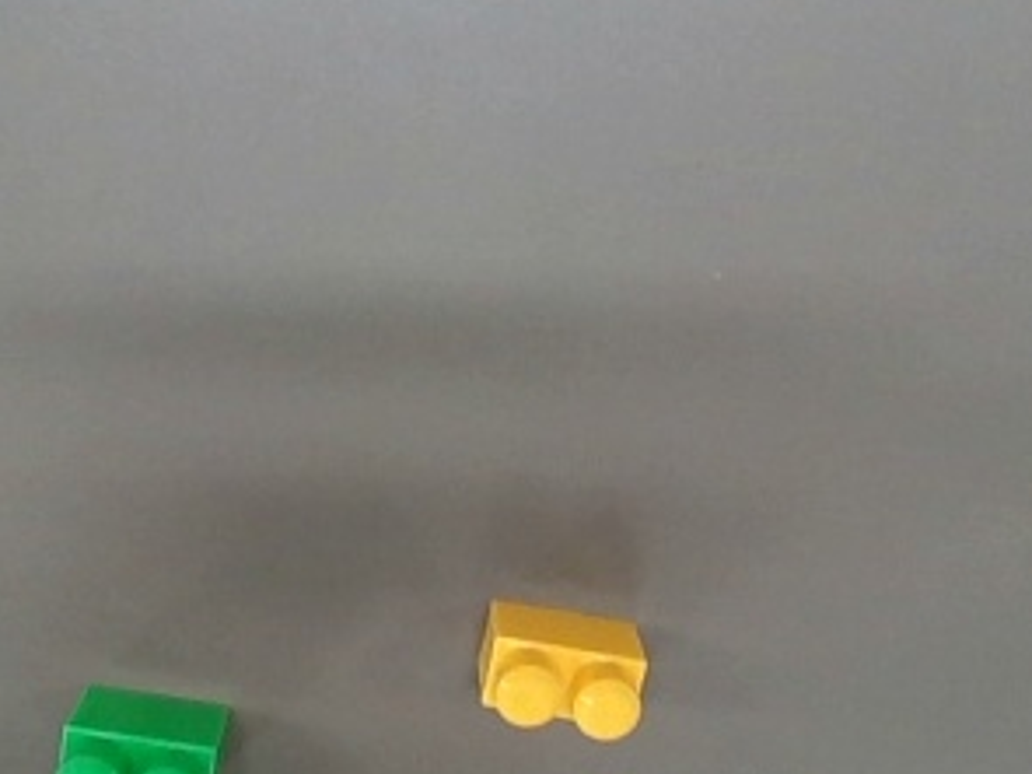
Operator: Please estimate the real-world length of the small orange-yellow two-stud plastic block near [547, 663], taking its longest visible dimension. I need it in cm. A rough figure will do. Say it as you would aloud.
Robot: Seven centimetres.
